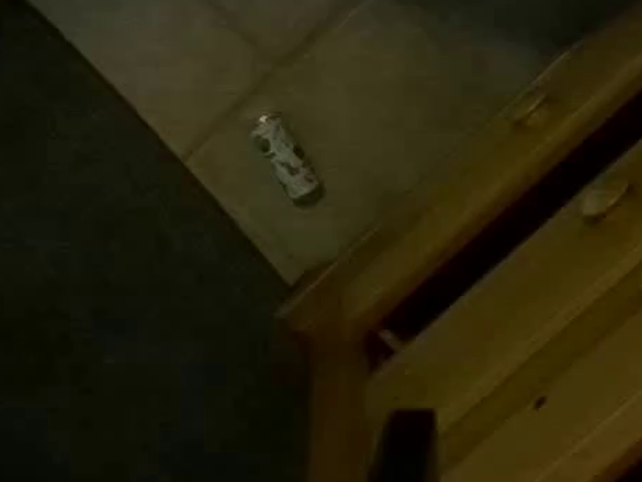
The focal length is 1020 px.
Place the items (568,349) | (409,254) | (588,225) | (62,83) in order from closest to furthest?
(568,349) < (588,225) < (409,254) < (62,83)

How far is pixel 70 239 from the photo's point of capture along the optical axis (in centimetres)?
124.7

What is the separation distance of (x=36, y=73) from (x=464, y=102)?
0.462m

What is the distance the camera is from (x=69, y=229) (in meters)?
1.243

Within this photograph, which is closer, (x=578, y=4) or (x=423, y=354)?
(x=423, y=354)

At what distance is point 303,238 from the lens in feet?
4.098

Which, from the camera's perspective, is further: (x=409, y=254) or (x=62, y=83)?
(x=62, y=83)

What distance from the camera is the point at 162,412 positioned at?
1.307 metres

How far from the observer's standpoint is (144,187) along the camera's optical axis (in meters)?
1.228

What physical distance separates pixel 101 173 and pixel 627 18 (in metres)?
0.609

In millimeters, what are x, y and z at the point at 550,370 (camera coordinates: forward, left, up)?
(614, -141, -80)

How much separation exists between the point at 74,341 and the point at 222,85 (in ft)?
1.157

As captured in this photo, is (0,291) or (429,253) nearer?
(429,253)

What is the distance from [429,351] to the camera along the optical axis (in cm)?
82.4

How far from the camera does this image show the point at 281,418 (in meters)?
1.298

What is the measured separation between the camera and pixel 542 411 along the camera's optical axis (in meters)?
0.572

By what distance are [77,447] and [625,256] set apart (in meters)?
0.852

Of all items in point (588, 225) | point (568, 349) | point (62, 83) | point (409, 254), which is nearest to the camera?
point (568, 349)

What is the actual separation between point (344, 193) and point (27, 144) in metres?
0.346

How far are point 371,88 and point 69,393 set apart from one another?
1.693 feet

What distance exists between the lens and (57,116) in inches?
47.57

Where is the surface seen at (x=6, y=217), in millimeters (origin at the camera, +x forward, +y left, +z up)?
(1241, 342, 23)

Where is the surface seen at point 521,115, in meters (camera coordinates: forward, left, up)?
(0.968, -0.191, 0.120)
